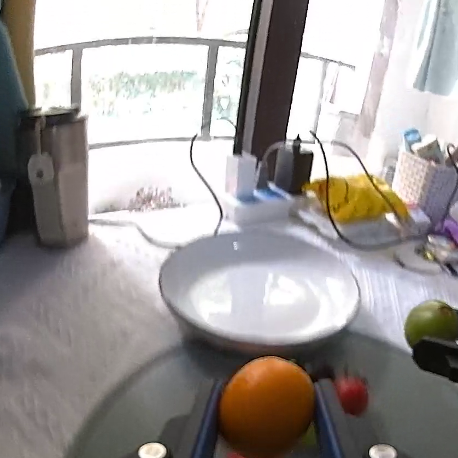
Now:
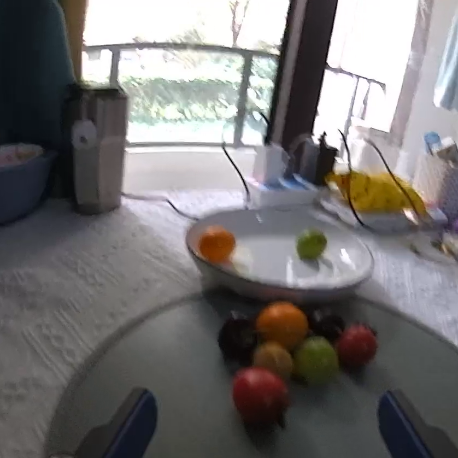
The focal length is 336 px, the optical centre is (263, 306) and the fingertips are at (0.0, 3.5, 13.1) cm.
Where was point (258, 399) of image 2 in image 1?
out of view
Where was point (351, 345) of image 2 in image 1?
[342, 401]
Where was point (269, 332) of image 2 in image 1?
[256, 401]
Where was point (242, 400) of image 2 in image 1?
out of view
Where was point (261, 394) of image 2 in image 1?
out of view
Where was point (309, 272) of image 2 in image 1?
[293, 318]
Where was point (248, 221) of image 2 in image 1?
[225, 250]
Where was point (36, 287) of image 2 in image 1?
[10, 350]
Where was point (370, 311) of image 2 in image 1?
[359, 346]
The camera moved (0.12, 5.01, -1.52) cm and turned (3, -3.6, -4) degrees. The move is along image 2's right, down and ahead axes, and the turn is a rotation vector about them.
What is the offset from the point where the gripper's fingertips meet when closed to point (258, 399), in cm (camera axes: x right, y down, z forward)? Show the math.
Match in image 1: out of view, so can't triangulate
Estimated depth ≈ 16.7 cm
Right of the camera ≈ -0.3 cm
Down from the camera ≈ 4.8 cm
From the fingertips = (right, down, depth) − fingertips = (-0.3, 4.8, 16.7) − (0.0, 3.5, 13.1) = (-0.3, 1.3, 3.6) cm
Between the fingers? no
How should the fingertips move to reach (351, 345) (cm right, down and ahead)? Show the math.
Match in image 1: (342, 401)
Lens distortion: small
Without the rotation = (342, 401) rotated by (-3, 3.6, 4) degrees = (358, 428)
Parallax in y = 428 − 345 = 83 px
Pixels from centre = 428 − 306 = 122 px
Depth = (focal length × move down − pixels from centre × move ahead) / parallax = (336 × 5.01 − 122 × (-1.52)) / 83 = (1683.36 − (-185.44)) / 83 = 1868.8 / 83 = 22.5 cm
Right of the camera ≈ 6.0 cm
Down from the camera ≈ 2.7 cm
From the fingertips = (right, down, depth) − fingertips = (6.0, 2.7, 22.5) − (0.0, 3.5, 13.1) = (6.0, -0.8, 9.4) cm
Between the fingers? no
